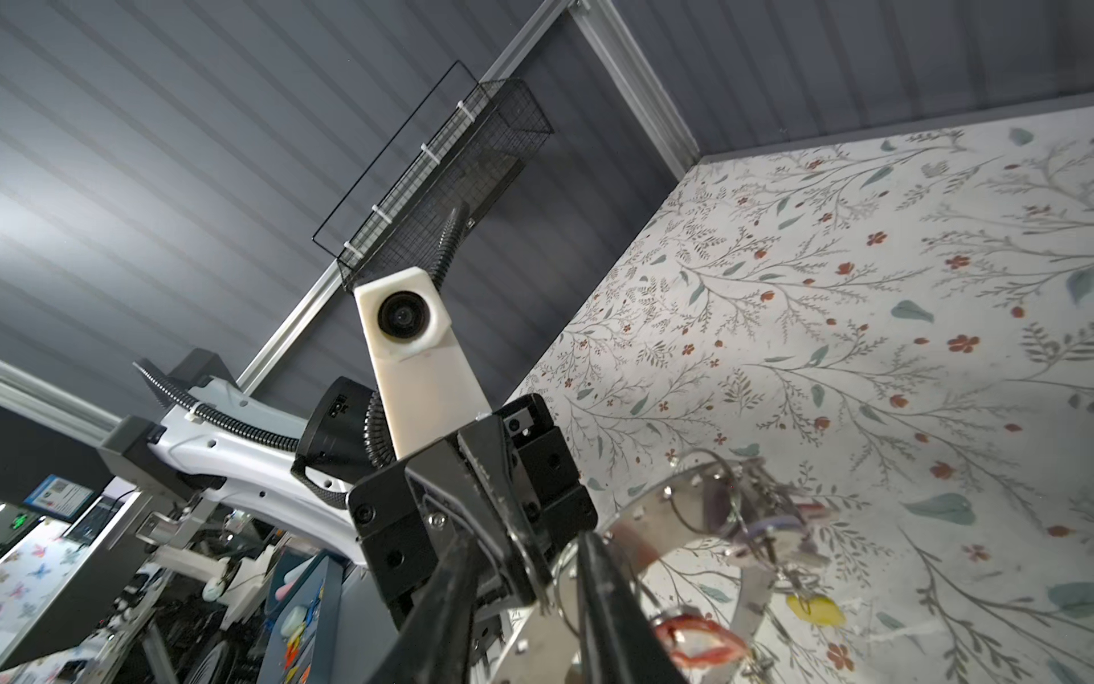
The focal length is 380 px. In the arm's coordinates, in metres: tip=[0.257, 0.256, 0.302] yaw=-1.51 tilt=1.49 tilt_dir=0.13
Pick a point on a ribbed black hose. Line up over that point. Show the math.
Ribbed black hose: at (161, 383)
Going straight down, the gripper lands at: (549, 569)
Offset right in the image ≈ -0.312 m
Offset up in the image ≈ 0.207 m
Image right, in the arm's axes = (cos(yaw), sin(yaw)) = (cos(-1.51), sin(-1.51)) = (0.061, -0.998)
Image up, in the arm's axes = (-sin(yaw), cos(yaw)) = (0.998, 0.061)
Move = offset right × image right + offset up × image up = -0.312 × (0.061, -0.998) + 0.207 × (0.998, 0.061) = (0.188, 0.324) m
New position = tip + move = (0.257, 0.256) + (0.188, 0.324) = (0.445, 0.580) m
Distance to move = √(0.188² + 0.324²) = 0.375 m
Lined up before the move (within 0.02 m)? 0.375 ≥ 0.02, so no
